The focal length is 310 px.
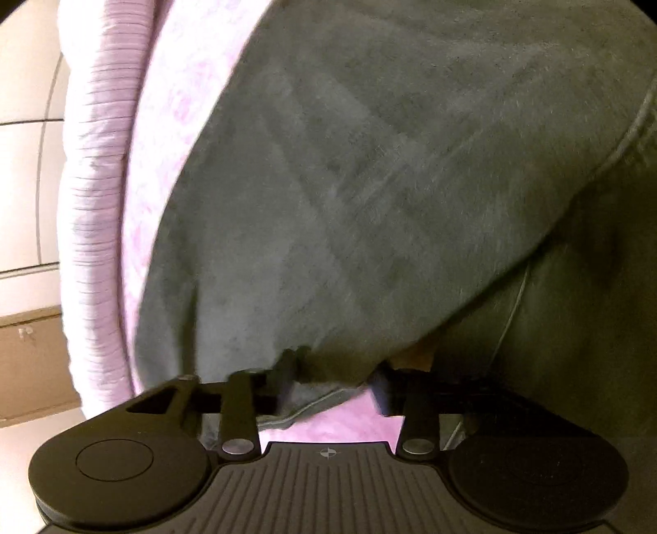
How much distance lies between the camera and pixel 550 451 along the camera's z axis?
0.049 meters
